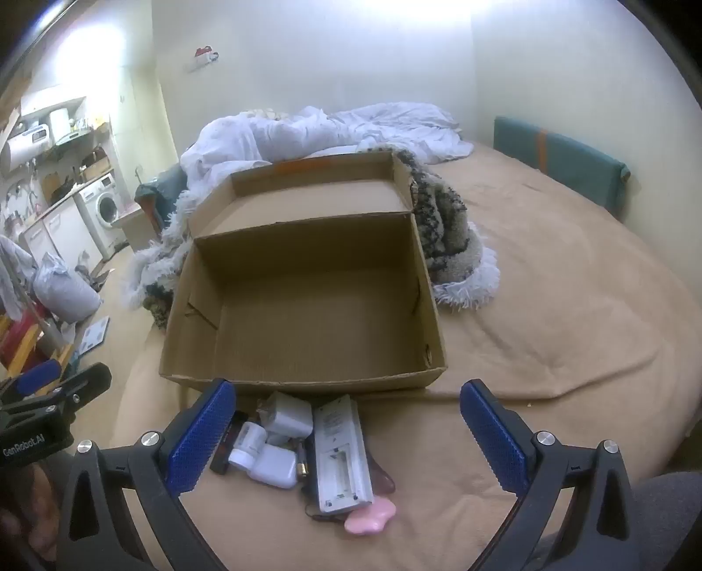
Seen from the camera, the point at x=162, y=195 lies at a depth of 49.2 cm.
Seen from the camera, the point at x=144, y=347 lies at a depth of 37.2 cm.
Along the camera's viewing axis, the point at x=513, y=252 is 46.0 cm out.
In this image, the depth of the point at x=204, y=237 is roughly 30.5 cm.
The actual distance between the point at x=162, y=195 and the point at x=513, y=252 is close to 78.9 cm.
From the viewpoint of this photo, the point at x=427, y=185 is 39.6 cm away.
